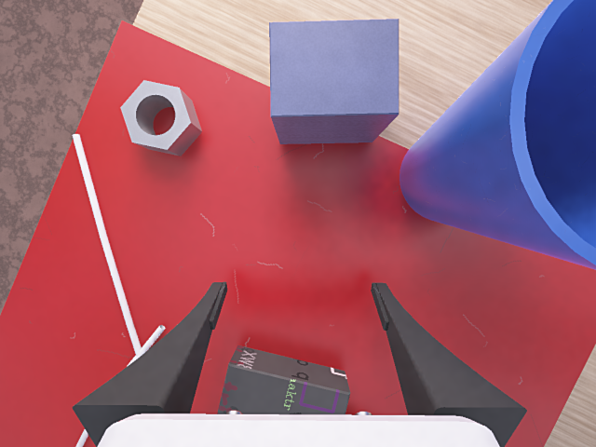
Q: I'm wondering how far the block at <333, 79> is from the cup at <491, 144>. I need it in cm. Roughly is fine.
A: 7 cm
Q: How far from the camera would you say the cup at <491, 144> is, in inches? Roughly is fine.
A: 3 in
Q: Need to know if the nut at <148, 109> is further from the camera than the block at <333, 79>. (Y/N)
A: Y
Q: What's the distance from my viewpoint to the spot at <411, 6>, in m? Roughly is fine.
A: 0.16 m
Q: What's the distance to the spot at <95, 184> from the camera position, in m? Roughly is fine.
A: 0.17 m
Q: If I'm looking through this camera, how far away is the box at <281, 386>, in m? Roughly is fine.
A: 0.15 m
